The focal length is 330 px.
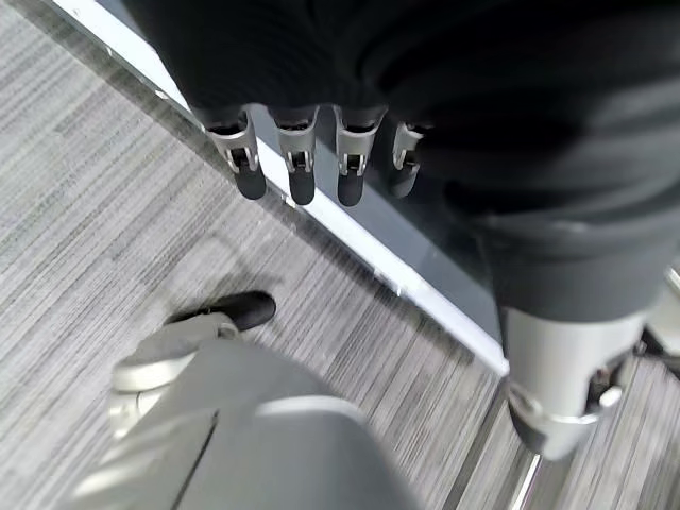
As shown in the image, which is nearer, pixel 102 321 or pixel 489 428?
pixel 102 321

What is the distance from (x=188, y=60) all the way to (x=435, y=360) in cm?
75.2

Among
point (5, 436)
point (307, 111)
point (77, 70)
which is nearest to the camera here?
point (307, 111)

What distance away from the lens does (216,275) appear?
593mm

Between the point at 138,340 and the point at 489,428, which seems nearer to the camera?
the point at 138,340

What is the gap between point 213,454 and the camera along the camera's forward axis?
0.577ft

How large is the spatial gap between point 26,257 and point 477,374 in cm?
88.1

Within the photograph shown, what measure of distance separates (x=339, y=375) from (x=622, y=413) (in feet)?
2.780

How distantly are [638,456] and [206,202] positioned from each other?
130.6cm

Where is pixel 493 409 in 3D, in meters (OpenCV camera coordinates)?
(0.349, 0.322, 0.790)

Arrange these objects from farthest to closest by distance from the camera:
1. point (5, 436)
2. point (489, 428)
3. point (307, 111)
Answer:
point (489, 428)
point (5, 436)
point (307, 111)

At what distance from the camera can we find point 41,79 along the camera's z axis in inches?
20.46

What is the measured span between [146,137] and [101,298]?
0.278 metres

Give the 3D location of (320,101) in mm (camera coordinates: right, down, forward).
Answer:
(-6, -40, 77)

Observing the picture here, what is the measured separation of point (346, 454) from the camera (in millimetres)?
167

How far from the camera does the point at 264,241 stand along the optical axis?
62.7 centimetres

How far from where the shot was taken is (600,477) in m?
0.878

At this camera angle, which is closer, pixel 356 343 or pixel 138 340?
pixel 138 340

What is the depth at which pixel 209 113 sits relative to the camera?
102mm

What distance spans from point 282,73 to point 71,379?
2.094ft

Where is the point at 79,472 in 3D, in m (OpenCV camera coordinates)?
(-0.412, 0.305, 0.507)

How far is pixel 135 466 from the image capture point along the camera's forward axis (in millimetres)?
181

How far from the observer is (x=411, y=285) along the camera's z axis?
563mm
